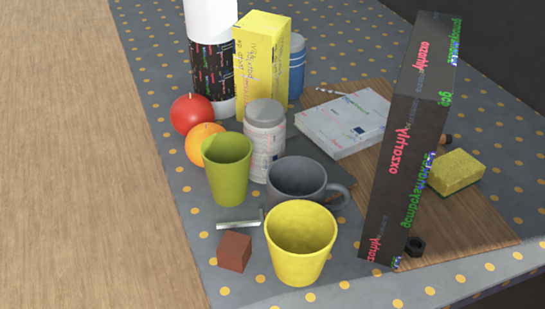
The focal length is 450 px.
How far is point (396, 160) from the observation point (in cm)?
49.5

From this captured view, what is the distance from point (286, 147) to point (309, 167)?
0.404 ft

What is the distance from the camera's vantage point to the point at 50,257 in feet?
5.53

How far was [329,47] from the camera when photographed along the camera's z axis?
1074 millimetres

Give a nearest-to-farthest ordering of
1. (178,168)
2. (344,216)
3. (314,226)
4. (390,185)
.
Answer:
(390,185), (314,226), (344,216), (178,168)

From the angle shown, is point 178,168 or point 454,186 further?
point 178,168

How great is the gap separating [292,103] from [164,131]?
25.3cm

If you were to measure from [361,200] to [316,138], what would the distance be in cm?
14.9

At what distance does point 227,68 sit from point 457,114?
44.9 cm

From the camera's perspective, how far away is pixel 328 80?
3.164 ft

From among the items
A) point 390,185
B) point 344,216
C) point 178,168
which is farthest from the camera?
point 178,168

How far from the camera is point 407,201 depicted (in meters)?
0.53

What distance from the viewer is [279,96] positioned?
0.82 meters

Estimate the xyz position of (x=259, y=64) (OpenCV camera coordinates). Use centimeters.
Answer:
(-2.2, -15.0, 75.2)

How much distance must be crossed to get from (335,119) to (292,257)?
358 millimetres

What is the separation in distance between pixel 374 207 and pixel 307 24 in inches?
28.86

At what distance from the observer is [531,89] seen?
3.066 feet

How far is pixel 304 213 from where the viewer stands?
59.7 cm

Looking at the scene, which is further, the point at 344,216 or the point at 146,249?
the point at 146,249

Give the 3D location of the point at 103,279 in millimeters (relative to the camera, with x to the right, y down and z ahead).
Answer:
(-602, 444, 1620)

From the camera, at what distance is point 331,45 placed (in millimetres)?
1083

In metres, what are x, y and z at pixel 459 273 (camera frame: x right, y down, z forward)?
(0.249, 0.158, 0.606)
